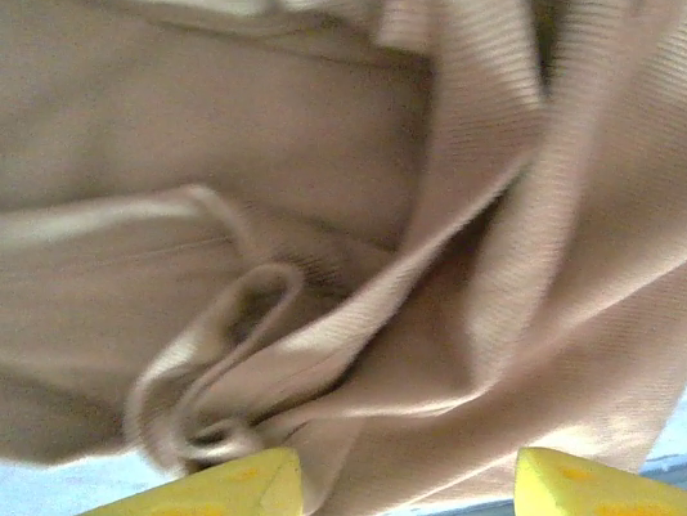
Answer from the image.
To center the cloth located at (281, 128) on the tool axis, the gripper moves 35 mm left and 50 mm up.
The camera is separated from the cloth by 140 mm.
